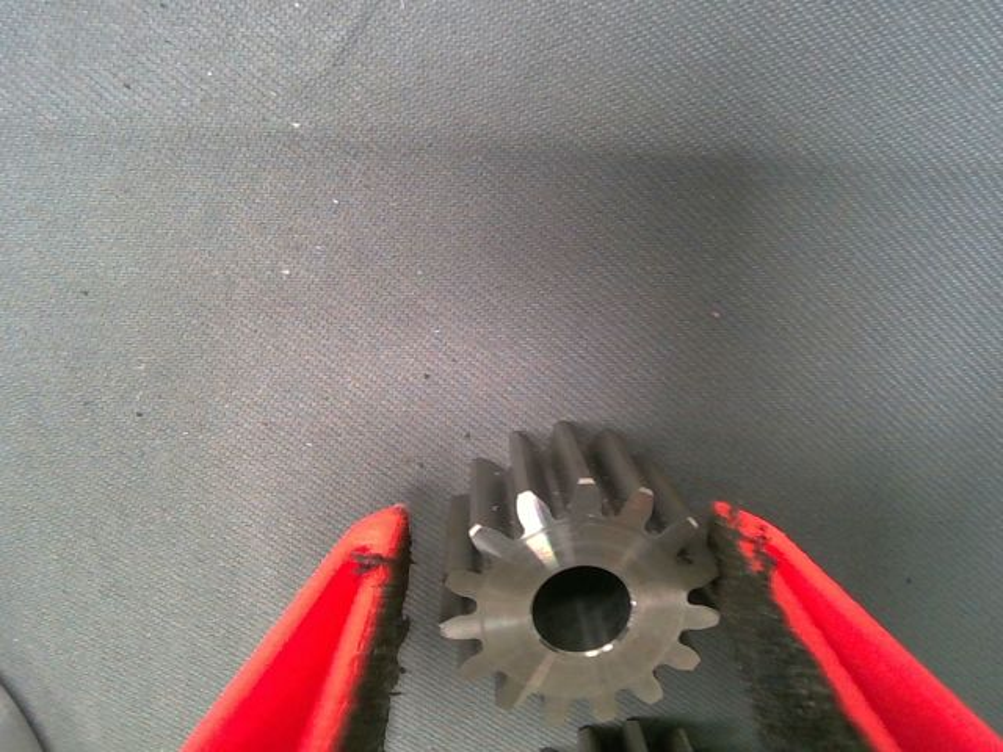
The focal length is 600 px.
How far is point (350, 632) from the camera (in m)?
0.07
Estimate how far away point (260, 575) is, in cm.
11.2
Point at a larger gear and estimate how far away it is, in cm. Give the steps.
Position in the image: (575, 555)
Edges: (447, 564), (705, 584)
Size in the image = √((705 - 447)² + (584 - 564)²) = 259 px
Real size ≈ 3.6 cm
Depth = focal length × real size / size in the image = 600 × 3.6 / 259 = 8.3 cm
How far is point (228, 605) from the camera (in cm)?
11.4
